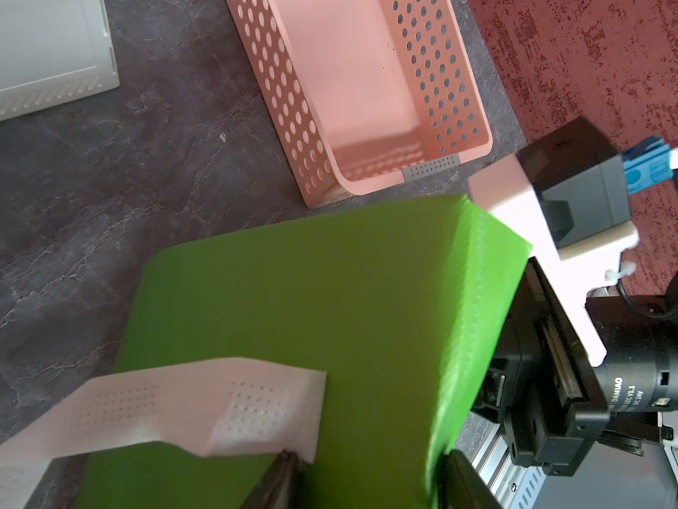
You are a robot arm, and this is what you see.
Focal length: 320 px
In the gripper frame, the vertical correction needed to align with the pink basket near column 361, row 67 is 5.0 in up.
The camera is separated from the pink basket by 14.4 in.
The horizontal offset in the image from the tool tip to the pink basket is 0.3 in left.
